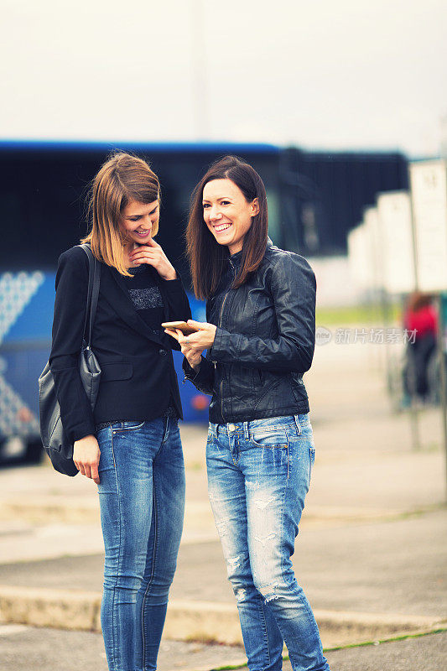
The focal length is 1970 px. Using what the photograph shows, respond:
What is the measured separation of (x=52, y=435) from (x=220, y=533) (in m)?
0.63

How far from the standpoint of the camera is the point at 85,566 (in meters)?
11.6

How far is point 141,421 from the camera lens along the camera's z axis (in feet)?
20.5

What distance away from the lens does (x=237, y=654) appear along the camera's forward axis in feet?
28.7

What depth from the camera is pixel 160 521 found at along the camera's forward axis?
21.5ft

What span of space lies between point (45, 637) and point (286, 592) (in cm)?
351

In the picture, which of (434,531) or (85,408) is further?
(434,531)

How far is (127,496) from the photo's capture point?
6.24 metres

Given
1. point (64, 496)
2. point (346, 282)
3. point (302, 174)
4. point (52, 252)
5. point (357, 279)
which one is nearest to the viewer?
point (64, 496)

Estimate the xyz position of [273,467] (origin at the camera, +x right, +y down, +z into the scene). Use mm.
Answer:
(157, 413, 6141)

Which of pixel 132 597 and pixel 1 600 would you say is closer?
pixel 132 597

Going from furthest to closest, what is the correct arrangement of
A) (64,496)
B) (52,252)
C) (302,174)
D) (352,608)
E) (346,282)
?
(346,282)
(302,174)
(52,252)
(64,496)
(352,608)

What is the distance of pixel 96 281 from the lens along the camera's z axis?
20.6 ft

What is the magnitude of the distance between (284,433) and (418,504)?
8186 mm

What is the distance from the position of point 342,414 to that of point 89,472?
75.4 feet

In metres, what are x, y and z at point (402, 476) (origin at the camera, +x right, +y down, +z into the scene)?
(1.54, 1.22, 16.98)

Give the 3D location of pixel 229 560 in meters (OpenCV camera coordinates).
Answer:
(0.02, 0.73, 6.36)

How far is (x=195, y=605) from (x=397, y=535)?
313 cm

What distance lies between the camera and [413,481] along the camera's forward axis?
16422mm

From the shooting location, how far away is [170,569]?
21.9 ft

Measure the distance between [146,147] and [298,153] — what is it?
277 cm

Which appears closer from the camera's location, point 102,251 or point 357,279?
point 102,251

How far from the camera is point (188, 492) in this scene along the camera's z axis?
1645 centimetres
